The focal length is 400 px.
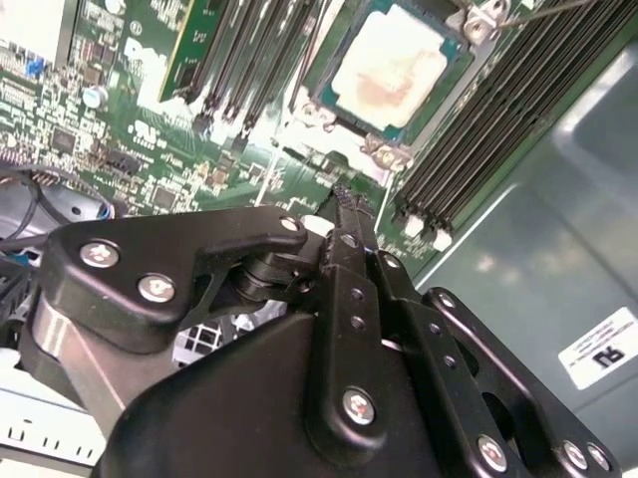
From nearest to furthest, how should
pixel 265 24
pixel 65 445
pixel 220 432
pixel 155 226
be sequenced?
pixel 220 432, pixel 155 226, pixel 265 24, pixel 65 445

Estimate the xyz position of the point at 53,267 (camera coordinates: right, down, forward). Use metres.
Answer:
(-0.043, 0.005, 0.064)

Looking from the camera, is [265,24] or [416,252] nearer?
[265,24]

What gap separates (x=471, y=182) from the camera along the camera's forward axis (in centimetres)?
22.0

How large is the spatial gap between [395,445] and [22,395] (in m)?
0.22

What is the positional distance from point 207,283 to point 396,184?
5.98 inches

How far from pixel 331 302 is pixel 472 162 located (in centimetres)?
16.0

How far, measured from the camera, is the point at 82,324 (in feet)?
0.22

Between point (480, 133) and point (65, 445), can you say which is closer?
point (480, 133)

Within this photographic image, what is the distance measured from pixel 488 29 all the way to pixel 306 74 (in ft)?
0.28

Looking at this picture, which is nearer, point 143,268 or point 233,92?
point 143,268

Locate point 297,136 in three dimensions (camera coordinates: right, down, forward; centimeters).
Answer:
(-1.0, -5.1, 20.2)

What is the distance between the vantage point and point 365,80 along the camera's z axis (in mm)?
184

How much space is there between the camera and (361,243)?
0.426 ft

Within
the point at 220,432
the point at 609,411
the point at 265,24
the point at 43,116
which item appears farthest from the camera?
the point at 43,116

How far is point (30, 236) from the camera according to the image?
22.3 cm

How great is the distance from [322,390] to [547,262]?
15.3cm

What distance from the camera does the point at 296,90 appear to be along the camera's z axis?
0.19 metres

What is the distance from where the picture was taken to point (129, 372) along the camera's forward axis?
0.209 ft

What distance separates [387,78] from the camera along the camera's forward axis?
18.3cm

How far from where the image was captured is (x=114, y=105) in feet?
0.65

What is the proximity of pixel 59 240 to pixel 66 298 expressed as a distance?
1.0 centimetres

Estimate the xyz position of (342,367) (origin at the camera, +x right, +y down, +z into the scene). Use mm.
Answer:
(4, 22, 68)
